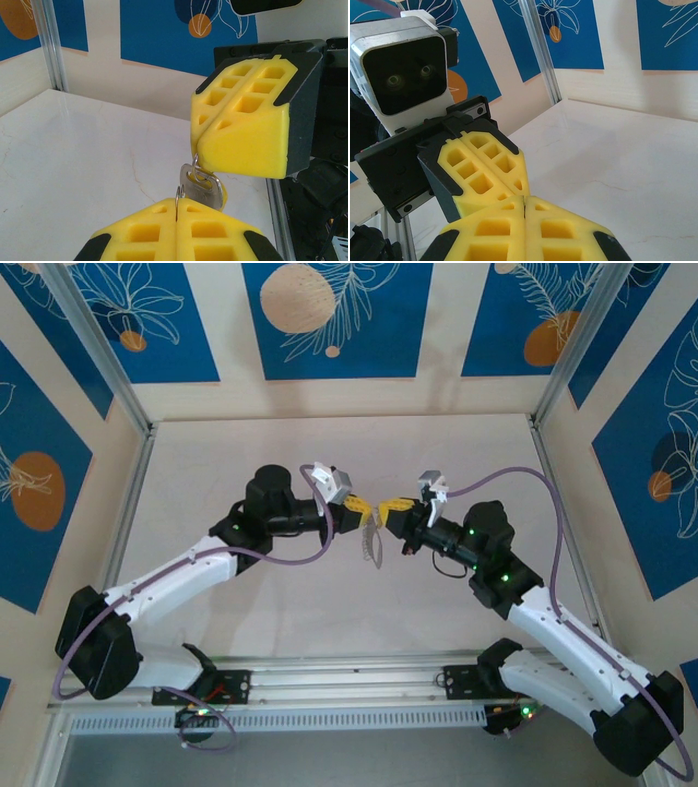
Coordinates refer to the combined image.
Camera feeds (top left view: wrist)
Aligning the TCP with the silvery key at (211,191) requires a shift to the right.
